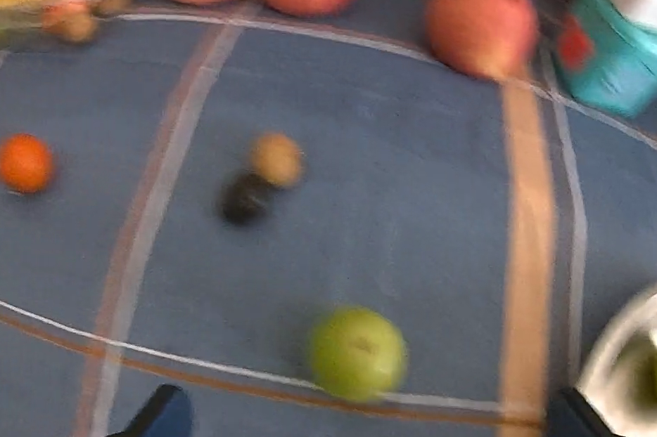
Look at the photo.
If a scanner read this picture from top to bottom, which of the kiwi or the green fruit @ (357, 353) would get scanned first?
The kiwi
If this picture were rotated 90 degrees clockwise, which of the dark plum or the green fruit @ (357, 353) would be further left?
The green fruit
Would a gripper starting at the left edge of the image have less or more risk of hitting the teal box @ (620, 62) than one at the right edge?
Less
